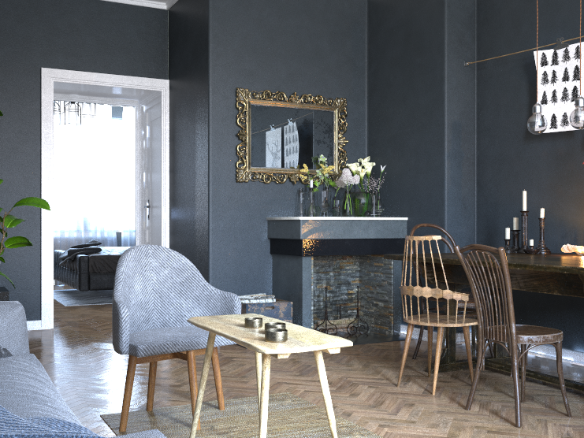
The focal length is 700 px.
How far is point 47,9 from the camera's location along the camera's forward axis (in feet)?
20.2

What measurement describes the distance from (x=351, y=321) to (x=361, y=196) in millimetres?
1054

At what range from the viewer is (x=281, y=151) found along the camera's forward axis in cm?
589

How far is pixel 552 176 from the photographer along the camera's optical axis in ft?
15.6

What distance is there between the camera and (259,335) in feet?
7.46

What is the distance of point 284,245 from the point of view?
18.4 feet

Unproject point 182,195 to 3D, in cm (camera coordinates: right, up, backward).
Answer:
(-97, 21, -624)

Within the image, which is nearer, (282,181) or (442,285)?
(442,285)

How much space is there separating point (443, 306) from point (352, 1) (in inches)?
112

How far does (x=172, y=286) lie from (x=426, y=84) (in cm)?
299

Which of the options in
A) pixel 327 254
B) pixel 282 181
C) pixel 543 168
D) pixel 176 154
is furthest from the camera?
pixel 176 154

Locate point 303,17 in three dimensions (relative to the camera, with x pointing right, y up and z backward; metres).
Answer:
(0.10, 1.73, -6.01)

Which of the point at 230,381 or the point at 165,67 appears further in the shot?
the point at 165,67

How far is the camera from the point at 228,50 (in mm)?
5701

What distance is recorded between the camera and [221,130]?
18.6 feet

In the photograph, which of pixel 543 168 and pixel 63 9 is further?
pixel 63 9

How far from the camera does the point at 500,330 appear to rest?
3.35 meters

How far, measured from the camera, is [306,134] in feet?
19.7

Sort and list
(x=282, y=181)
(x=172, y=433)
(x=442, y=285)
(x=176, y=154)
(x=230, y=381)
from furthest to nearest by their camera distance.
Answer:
(x=176, y=154) > (x=282, y=181) > (x=442, y=285) > (x=230, y=381) > (x=172, y=433)

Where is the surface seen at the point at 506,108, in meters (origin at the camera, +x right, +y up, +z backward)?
(1.58, 0.82, -5.15)

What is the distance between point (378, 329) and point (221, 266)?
144 cm

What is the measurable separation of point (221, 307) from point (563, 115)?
8.69 feet

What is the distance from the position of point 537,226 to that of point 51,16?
4446 millimetres
